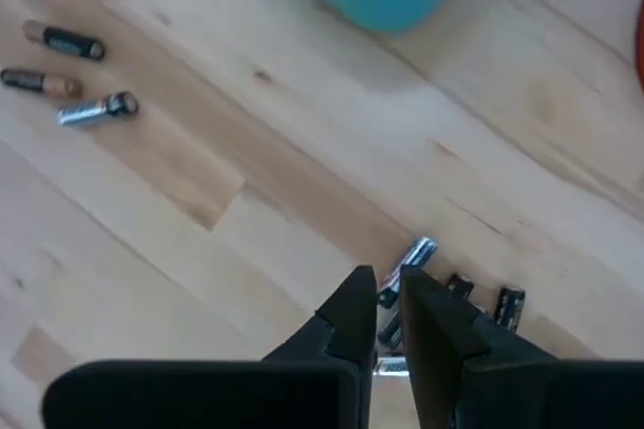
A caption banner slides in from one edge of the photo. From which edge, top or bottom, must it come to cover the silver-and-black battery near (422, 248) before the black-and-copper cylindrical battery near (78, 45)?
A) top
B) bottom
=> B
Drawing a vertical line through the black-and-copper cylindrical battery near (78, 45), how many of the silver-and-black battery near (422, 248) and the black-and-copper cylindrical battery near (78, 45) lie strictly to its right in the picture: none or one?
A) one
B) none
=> A
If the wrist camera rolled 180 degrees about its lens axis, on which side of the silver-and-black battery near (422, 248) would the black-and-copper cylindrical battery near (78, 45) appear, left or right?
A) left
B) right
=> B
